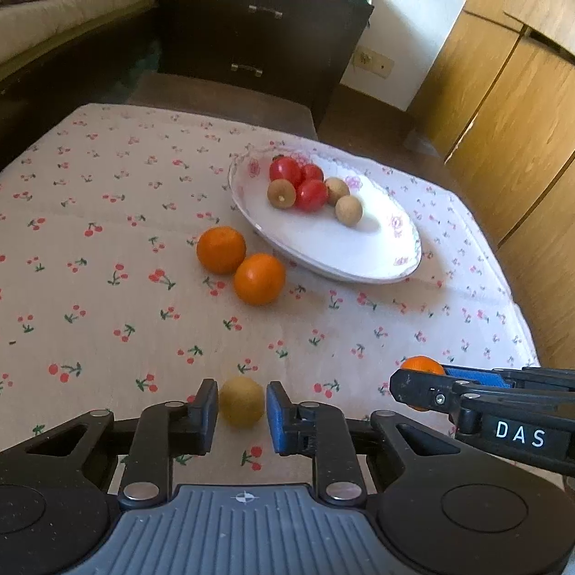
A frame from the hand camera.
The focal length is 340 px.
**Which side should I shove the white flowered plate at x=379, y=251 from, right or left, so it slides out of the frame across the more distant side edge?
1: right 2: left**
1

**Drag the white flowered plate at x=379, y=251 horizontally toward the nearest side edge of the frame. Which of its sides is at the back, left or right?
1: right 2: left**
2

